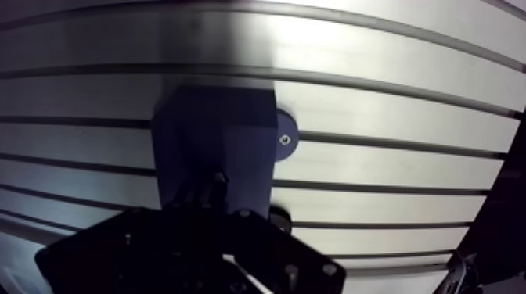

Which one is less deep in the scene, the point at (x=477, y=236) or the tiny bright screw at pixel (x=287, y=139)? tiny bright screw at pixel (x=287, y=139)
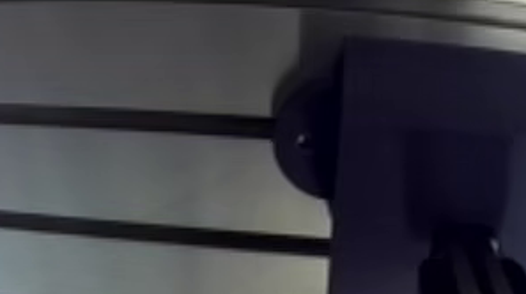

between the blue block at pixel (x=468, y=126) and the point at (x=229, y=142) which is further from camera point at (x=229, y=142)
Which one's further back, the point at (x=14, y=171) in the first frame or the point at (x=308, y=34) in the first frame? point at (x=14, y=171) in the first frame
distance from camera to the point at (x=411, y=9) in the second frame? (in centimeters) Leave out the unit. 22.4
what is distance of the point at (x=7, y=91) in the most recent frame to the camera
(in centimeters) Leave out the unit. 25.2
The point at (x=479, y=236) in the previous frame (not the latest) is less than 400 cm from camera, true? Yep.
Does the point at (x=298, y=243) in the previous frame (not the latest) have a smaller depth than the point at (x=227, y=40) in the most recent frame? Yep.
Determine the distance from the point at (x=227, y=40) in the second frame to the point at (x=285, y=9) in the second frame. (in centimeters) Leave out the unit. 2.3
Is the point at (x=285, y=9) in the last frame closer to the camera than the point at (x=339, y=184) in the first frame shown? Yep.
